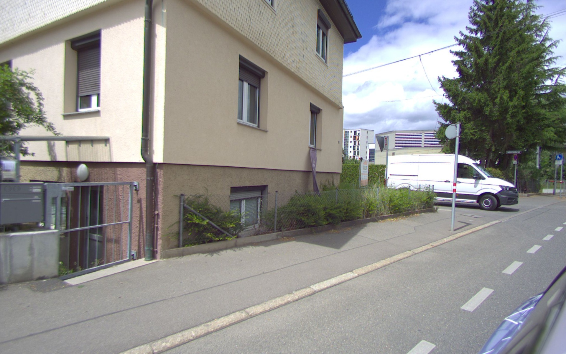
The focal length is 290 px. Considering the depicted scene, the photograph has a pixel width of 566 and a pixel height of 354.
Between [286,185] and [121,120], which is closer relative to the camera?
[121,120]

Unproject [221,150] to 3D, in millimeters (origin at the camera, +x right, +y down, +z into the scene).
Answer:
(-1093, -423, 5568)

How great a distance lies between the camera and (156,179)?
450 cm

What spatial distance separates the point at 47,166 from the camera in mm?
6090

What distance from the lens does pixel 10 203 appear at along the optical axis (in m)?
3.34

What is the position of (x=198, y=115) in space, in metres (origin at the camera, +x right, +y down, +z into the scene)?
(-1.38, -0.95, 4.99)

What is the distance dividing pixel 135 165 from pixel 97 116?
1.27 metres

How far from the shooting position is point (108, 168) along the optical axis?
5108 mm

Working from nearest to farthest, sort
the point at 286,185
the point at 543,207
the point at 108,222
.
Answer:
the point at 108,222, the point at 286,185, the point at 543,207

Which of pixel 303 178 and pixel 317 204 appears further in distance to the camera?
pixel 303 178

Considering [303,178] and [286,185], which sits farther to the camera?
[303,178]

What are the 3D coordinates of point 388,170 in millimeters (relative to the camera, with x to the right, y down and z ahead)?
(6087, -152, 16279)

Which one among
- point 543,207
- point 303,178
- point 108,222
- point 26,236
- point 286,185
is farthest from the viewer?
point 543,207

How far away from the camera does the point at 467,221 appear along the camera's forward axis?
9132 mm

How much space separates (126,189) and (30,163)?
3.39m

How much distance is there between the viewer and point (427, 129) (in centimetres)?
6263

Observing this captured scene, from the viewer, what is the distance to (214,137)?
17.7 feet

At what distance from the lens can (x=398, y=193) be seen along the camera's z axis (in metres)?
9.47

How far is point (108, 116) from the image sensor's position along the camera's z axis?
5008 mm

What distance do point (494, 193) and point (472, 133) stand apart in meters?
10.5

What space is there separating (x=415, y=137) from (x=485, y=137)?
44.0 metres

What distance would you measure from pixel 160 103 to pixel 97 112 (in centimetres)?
161

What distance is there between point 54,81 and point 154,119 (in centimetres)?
309
